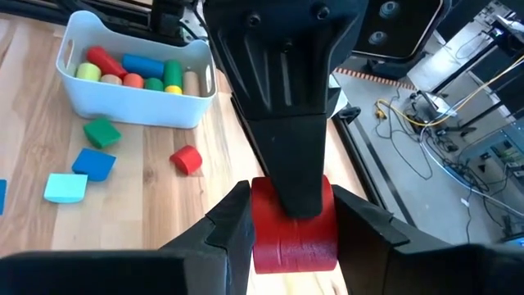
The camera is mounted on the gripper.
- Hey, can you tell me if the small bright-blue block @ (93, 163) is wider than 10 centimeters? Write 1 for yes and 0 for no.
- 0
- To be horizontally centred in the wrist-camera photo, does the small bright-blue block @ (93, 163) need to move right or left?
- Right.
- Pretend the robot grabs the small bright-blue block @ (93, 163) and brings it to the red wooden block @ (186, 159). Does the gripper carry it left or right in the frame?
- Right.
